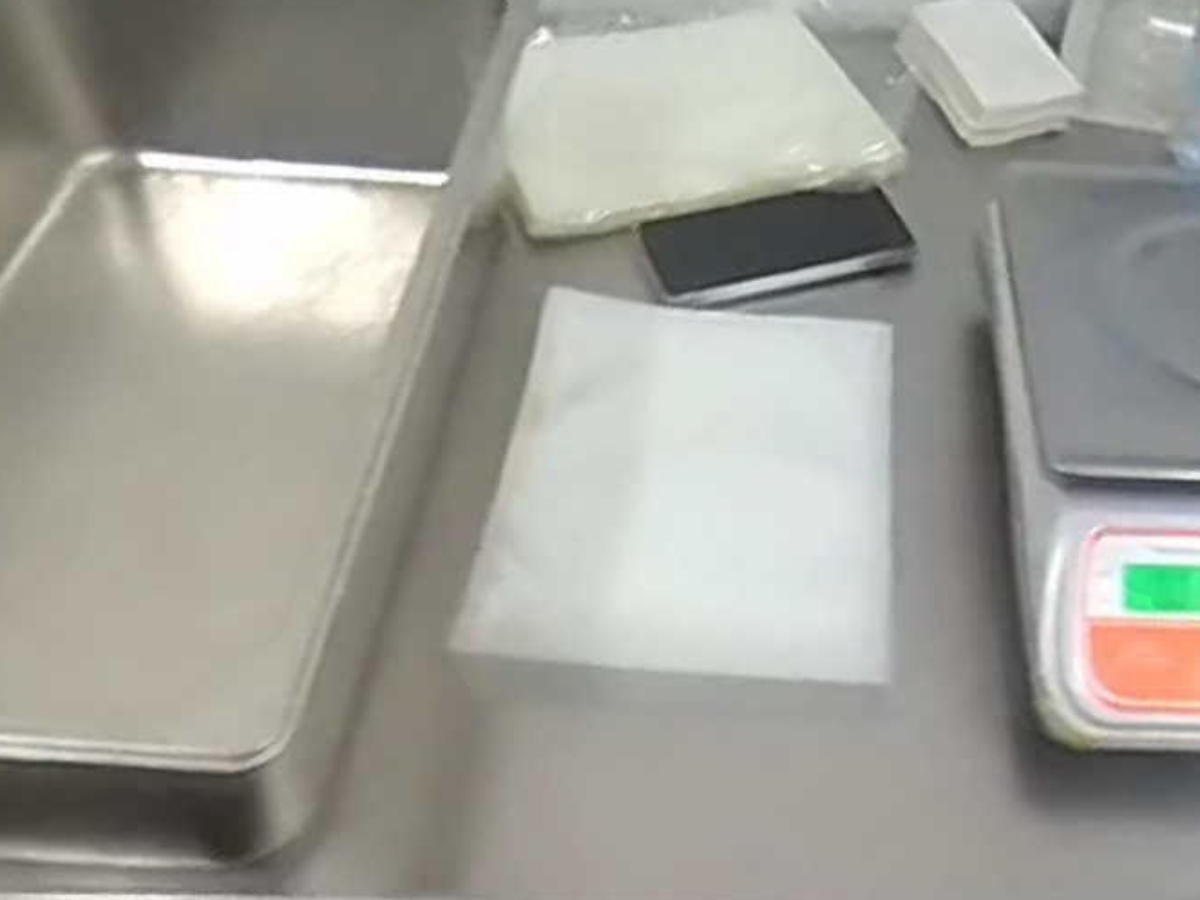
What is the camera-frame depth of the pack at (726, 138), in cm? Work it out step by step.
Edges: (508, 183), (889, 125)
True span across the view ≈ 26.5 cm
Span in the image = √((889 − 508)² + (183 − 125)²) = 385 px
Focal length ≈ 1370 px
Distance from the camera = focal length × true span ÷ span in the image = 1370 × 26.5 ÷ 385 = 94.3 cm
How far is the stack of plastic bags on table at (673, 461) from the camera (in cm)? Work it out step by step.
Edges: (452, 626), (891, 626)
True span across the view ≈ 23.0 cm
Span in the image = 891 − 452 = 439 px
Distance from the camera = focal length × true span ÷ span in the image = 1370 × 23.0 ÷ 439 = 71.8 cm
